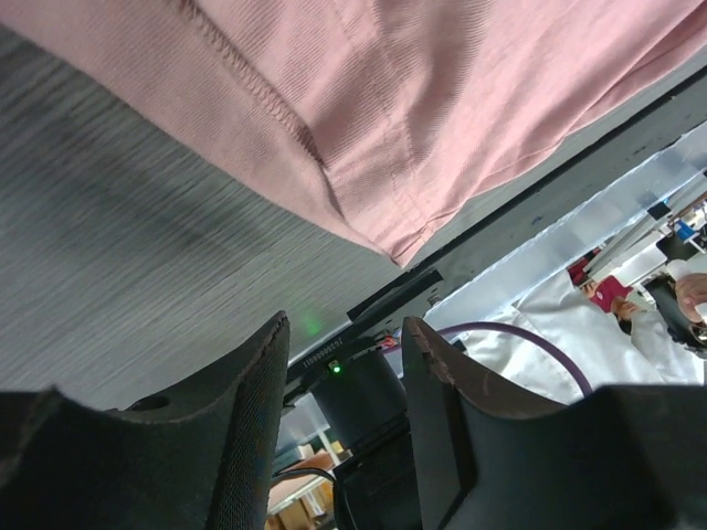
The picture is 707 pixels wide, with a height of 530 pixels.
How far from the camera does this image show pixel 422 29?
0.099m

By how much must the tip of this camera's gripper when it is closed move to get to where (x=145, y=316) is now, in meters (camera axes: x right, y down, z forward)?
(-0.069, -0.001, 0.001)

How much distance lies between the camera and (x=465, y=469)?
0.064 metres

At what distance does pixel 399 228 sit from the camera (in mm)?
200

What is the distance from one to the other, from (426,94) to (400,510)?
235 mm

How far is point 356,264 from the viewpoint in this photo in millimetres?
220

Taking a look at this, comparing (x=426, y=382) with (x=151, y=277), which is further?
(x=151, y=277)

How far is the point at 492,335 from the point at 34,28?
115.7 centimetres

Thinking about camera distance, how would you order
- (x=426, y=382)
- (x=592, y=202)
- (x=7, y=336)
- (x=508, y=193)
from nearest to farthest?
(x=426, y=382) → (x=7, y=336) → (x=508, y=193) → (x=592, y=202)

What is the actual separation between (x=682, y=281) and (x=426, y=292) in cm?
96.1

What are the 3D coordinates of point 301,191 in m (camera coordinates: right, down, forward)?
(-0.017, -0.024, 0.136)

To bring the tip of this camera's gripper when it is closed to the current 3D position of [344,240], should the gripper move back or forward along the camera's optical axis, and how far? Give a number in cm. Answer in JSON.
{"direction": "forward", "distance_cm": 3.9}

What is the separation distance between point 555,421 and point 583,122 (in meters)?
0.188

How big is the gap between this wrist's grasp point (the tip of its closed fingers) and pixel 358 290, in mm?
110

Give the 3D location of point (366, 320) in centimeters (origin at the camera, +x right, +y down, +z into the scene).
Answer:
(0.8, 3.9, 31.8)

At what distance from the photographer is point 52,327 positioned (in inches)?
4.98

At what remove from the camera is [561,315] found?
3.689ft

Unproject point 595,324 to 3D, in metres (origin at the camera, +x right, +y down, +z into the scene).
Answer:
(0.626, 0.147, 1.117)

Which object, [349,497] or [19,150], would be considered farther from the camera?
[349,497]

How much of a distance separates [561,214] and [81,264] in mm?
367

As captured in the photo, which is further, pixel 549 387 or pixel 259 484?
pixel 549 387

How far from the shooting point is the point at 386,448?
28.2 centimetres

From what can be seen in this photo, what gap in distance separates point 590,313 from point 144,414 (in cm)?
125.6

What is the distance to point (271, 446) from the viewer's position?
113 millimetres

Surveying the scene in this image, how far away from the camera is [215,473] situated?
6.5 centimetres

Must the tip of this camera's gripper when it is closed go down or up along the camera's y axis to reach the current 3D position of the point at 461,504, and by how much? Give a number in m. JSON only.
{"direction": "down", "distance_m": 0.021}

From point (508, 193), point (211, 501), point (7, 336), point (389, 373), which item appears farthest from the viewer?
point (389, 373)
